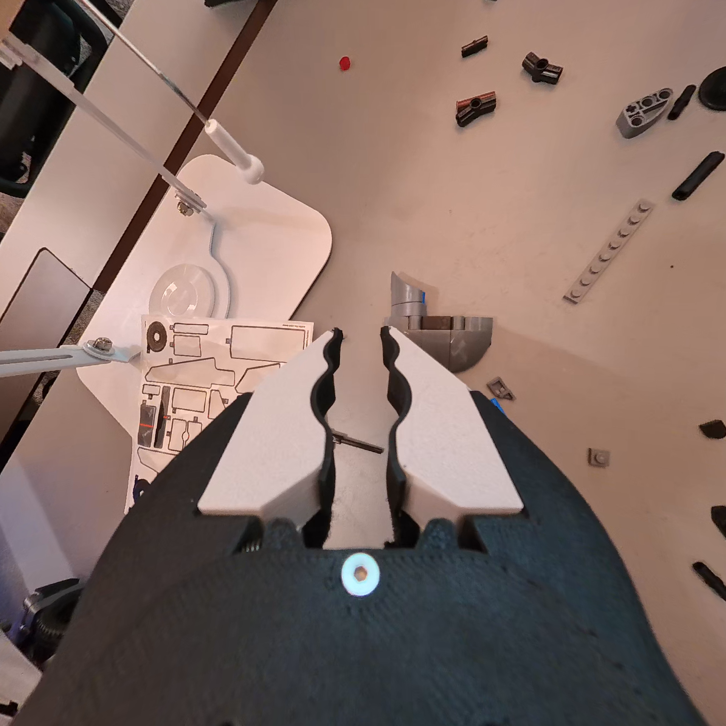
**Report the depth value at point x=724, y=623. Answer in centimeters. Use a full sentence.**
The depth at point x=724, y=623 is 14.0 centimeters.

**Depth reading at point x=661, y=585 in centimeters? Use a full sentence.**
In camera coordinates, point x=661, y=585 has a depth of 14.8 centimeters.

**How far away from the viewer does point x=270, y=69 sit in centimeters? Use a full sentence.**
Point x=270, y=69 is at a depth of 25.2 centimeters.

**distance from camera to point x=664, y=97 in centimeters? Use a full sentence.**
Point x=664, y=97 sits 16.8 centimeters from the camera.

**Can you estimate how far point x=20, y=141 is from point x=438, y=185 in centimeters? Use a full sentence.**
The Euclidean distance from point x=438, y=185 to point x=20, y=141 measures 115.3 centimeters.

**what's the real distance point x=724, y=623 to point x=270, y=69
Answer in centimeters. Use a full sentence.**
A string stretched from point x=724, y=623 to point x=270, y=69 would measure 45.1 centimeters.

